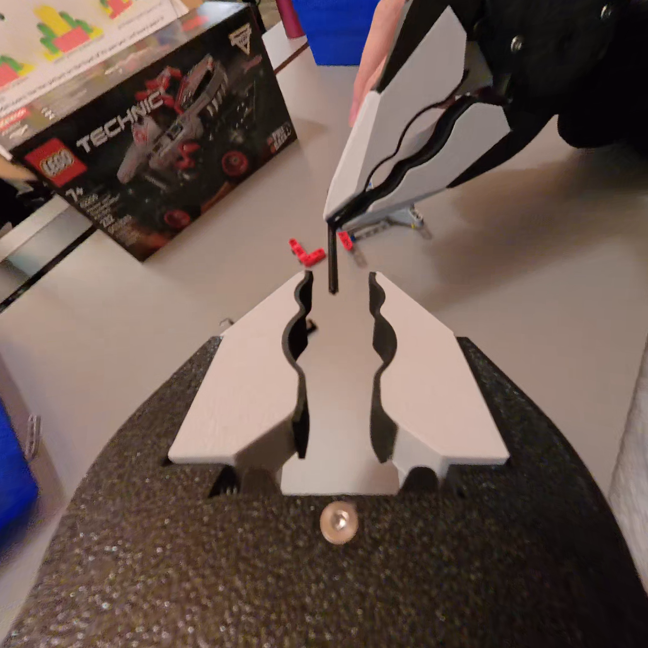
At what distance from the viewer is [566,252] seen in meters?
0.229

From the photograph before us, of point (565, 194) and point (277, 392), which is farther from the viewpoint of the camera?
point (565, 194)

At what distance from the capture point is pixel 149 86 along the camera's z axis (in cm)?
28.8

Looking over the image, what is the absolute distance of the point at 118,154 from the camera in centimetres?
30.2

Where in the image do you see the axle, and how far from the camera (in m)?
(332, 259), 0.175 m

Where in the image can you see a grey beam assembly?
(392,218)

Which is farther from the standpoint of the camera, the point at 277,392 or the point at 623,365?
the point at 623,365

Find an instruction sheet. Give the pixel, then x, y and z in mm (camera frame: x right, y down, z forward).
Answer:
[51, 17], at (-289, -328, 334)

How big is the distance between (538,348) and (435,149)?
0.482 feet

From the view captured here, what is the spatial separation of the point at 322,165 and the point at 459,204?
0.583 ft

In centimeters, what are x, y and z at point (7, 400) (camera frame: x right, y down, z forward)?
(-30.1, 7.1, 32.2)

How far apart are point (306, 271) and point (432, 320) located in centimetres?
5.7

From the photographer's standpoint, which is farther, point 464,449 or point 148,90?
point 148,90

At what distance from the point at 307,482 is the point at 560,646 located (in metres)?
0.183

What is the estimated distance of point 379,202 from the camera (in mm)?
160

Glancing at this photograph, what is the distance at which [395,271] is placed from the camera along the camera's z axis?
0.875ft

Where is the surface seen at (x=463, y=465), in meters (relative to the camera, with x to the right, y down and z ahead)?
(0.028, 0.028, 0.063)

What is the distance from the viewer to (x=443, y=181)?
0.523ft

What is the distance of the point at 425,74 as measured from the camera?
13.0 cm

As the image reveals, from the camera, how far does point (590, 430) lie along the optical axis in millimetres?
174
